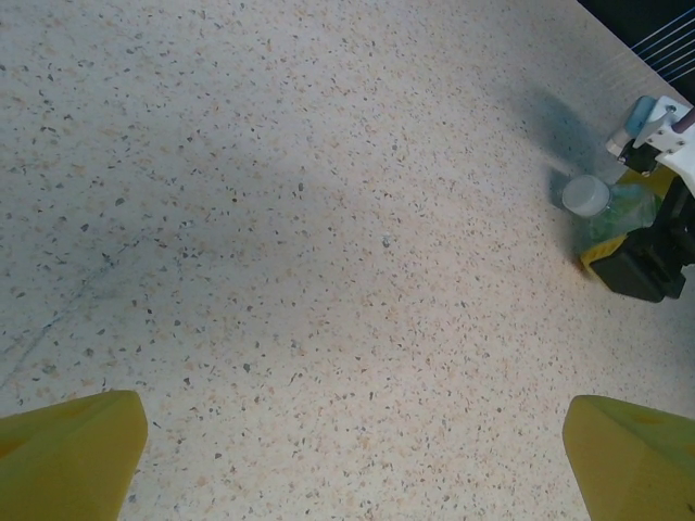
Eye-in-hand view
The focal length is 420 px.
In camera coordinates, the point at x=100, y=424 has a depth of 7.9 cm.
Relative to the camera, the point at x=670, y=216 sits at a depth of 31.4 cm.
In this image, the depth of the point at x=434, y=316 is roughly 27.3 cm.
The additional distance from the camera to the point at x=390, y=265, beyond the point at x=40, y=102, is 8.0 cm.
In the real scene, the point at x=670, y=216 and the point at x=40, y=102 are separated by 40.1 cm, point to point.
